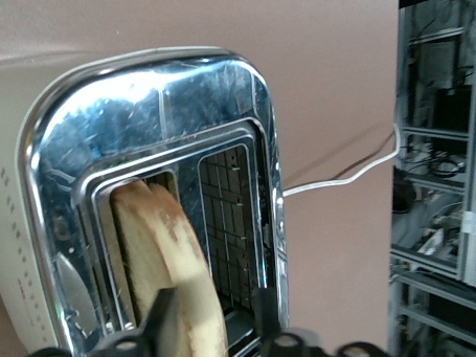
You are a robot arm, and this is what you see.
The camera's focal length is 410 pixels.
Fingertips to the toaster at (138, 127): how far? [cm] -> 8.6
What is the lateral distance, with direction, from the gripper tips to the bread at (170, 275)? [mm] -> left 23
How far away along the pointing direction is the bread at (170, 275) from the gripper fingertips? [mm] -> 25
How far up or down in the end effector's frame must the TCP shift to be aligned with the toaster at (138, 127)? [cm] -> up 7.3
